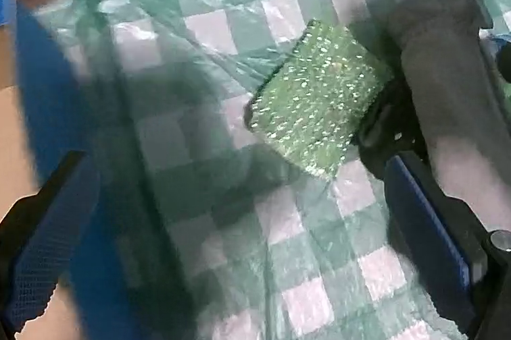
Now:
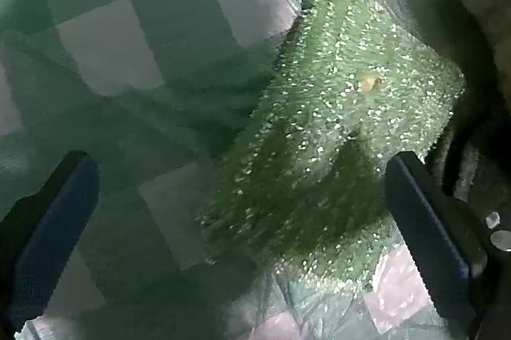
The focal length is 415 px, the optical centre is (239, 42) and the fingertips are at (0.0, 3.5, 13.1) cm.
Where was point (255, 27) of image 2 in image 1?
[283, 33]
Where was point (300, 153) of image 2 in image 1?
[301, 91]
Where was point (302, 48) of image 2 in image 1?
[306, 45]
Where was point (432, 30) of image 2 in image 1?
[376, 46]
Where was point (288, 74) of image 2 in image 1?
[297, 57]
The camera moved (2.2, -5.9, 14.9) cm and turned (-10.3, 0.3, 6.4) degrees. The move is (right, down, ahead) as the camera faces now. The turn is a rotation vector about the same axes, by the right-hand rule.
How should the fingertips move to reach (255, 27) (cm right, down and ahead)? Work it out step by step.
Same point in image 1: (283, 33)
Lens distortion: small
Corrected for the turn = (283, 33) rotated by (10.3, -0.3, -6.4) degrees = (276, -47)
Shift in y = -47 − 27 = -74 px
Pixels from centre = -47 − 42 = -89 px
Depth = (focal length × move down − pixels from centre × move ahead) / shift = (415 × (-5.9) − (-89) × 14.9) / (-74) = (-2448.5 − (-1326.1)) / (-74) = -1122.4 / (-74) = 15.2 cm
Right of the camera = (x − centre x) × depth / focal length = (255 − 239) × 15.2 / 415 = 0.6 cm
Down from the camera = (y − centre y) × depth / focal length = (27 − 42) × 15.2 / 415 = -0.5 cm
Offset = (right, down, depth) − fingertips = (0.6, -0.5, 15.2) − (0.0, 3.5, 13.1) = (0.6, -4.0, 2.1) cm
Between the fingers? no
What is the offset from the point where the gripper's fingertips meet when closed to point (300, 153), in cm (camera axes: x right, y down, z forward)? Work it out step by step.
Same point in image 1: (301, 91)
Lens distortion: small
Corrected for the turn = (301, 91) rotated by (10.3, -0.3, -6.4) degrees = (299, 9)
Shift in y = 9 − 153 = -144 px
Pixels from centre = 9 − 42 = -33 px
Depth = (focal length × move down − pixels from centre × move ahead) / shift = (415 × (-5.9) − (-33) × 14.9) / (-144) = (-2448.5 − (-491.7)) / (-144) = -1956.8 / (-144) = 13.6 cm
Right of the camera ≈ 2.0 cm
Down from the camera ≈ 3.8 cm
Offset = (right, down, depth) − fingertips = (2.0, 3.8, 13.6) − (0.0, 3.5, 13.1) = (2.0, 0.3, 0.5) cm
Between the fingers? maybe
